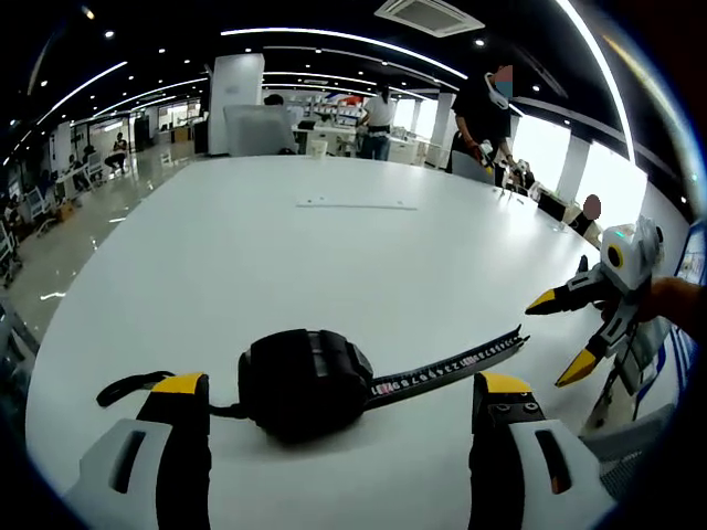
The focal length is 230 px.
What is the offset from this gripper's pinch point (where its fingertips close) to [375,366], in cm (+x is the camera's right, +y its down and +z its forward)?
(2.1, 3.7, 9.7)

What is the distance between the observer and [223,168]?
2.369 feet

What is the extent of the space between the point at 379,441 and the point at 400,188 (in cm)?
71.2

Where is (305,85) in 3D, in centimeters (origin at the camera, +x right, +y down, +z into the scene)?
(-121.8, -503.2, 491.6)

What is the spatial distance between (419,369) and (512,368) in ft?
0.44

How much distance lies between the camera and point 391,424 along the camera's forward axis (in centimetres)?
16.5

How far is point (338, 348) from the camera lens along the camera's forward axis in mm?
128

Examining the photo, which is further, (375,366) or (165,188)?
(165,188)

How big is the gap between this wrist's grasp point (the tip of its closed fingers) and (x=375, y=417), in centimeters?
9.1

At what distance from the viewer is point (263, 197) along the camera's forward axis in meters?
0.51

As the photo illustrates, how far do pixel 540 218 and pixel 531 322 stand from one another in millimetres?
1097

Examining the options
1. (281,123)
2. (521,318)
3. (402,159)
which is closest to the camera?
(521,318)

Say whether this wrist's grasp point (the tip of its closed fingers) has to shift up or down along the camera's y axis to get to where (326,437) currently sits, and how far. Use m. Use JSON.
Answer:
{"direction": "down", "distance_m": 0.078}

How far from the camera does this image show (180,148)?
3.72m

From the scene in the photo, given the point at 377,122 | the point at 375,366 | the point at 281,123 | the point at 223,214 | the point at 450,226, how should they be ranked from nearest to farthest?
1. the point at 375,366
2. the point at 223,214
3. the point at 450,226
4. the point at 281,123
5. the point at 377,122

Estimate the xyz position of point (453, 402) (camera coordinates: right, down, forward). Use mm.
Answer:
(101, 131, 183)

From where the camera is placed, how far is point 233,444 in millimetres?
129

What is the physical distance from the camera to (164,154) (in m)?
3.22

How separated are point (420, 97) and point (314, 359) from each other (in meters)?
7.04

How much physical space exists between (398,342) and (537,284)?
38.5 cm

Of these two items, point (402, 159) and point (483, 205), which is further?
point (402, 159)

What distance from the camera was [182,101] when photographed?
327.2 cm

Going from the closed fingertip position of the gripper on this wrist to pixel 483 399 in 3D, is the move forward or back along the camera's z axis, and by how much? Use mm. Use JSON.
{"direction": "back", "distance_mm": 40}

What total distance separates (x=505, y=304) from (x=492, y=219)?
473 mm

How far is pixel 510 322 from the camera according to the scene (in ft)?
0.92

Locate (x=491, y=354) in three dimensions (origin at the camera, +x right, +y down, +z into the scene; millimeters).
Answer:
(161, 100, 218)

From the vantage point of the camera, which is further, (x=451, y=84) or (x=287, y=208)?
(x=451, y=84)
